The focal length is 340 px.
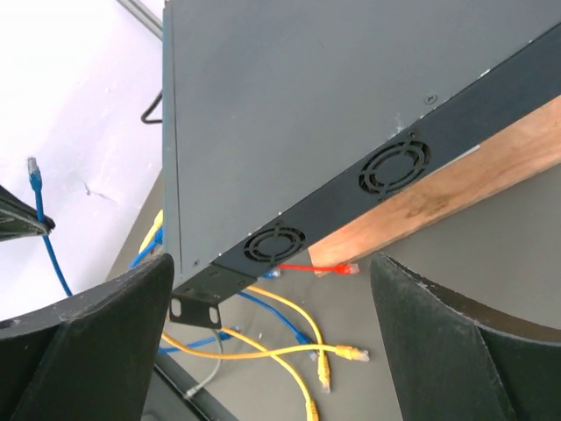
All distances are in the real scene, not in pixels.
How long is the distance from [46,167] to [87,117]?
155 millimetres

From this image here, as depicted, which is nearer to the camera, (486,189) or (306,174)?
(306,174)

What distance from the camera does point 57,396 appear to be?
0.229 feet

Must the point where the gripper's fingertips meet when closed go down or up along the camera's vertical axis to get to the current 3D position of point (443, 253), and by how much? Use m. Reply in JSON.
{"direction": "down", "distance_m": 0.030}

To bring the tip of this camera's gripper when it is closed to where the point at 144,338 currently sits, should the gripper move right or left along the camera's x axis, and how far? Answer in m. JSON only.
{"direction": "left", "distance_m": 0.042}

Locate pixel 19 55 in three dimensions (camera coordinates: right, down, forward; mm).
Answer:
(-565, -342, 736)

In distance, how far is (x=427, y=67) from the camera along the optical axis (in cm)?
15.4

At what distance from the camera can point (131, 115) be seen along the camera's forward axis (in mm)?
928

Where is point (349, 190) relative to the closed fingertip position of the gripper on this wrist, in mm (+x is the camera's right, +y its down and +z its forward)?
(39, -32, 28)

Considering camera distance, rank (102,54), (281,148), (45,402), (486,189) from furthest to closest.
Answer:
(102,54) → (486,189) → (281,148) → (45,402)

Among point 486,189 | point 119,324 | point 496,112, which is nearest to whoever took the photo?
point 119,324

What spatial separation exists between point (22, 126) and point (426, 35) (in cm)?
89.6

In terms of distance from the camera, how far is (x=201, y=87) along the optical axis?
301 mm

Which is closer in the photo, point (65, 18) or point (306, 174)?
point (306, 174)

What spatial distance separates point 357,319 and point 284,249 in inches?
11.30

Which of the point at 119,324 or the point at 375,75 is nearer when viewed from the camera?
the point at 119,324

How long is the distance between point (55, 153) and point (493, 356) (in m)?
0.970

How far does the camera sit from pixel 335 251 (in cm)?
50.2

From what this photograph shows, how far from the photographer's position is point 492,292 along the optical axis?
1.225 ft

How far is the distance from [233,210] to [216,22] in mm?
230

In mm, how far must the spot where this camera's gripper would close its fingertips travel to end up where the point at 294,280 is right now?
398

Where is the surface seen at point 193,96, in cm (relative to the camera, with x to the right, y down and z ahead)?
(-7.8, -10.4, 30.5)

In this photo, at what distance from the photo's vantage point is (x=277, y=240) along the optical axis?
20.0cm

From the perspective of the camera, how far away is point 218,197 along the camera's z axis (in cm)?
22.2

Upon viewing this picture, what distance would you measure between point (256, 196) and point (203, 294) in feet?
0.264

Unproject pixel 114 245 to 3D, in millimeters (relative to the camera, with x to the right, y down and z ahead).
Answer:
(-468, 89, 963)

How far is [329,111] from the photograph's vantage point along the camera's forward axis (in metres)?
0.185
